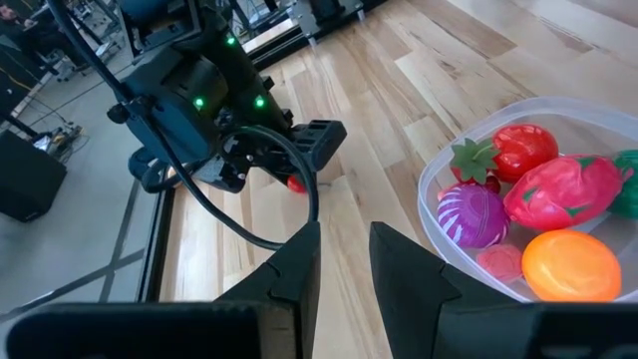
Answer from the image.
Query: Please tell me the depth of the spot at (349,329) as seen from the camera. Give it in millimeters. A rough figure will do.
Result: 275
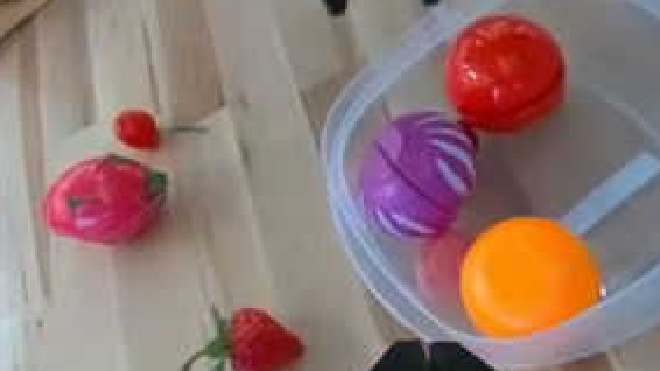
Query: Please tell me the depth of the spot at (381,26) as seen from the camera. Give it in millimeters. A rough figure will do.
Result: 429
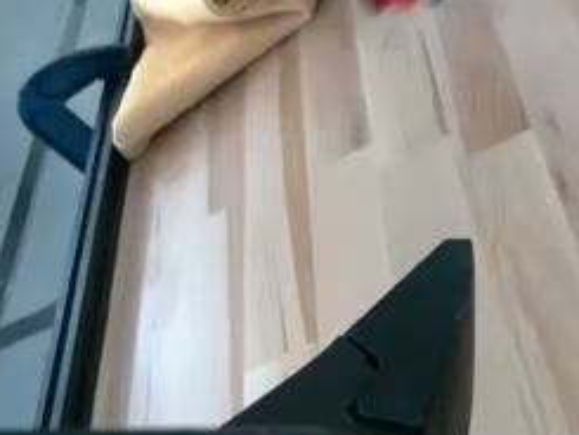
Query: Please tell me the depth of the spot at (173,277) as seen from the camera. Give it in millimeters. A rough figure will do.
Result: 470
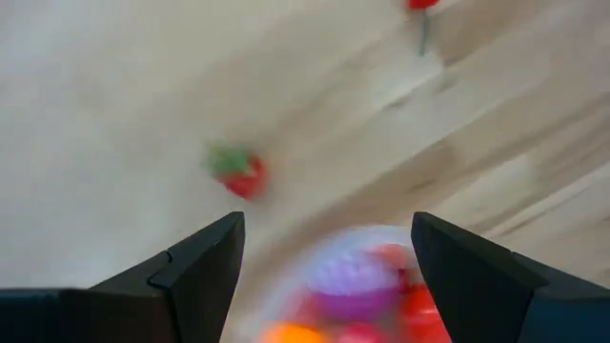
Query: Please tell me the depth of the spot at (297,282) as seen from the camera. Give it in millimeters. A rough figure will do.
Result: 240
